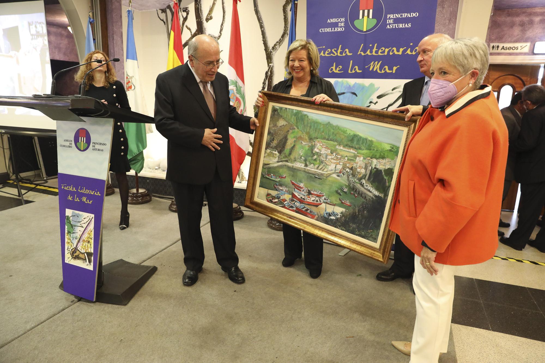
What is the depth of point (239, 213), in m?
4.105
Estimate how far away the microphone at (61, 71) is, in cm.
198.4
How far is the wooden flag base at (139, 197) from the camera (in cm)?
454.3
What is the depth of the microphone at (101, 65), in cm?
204.1
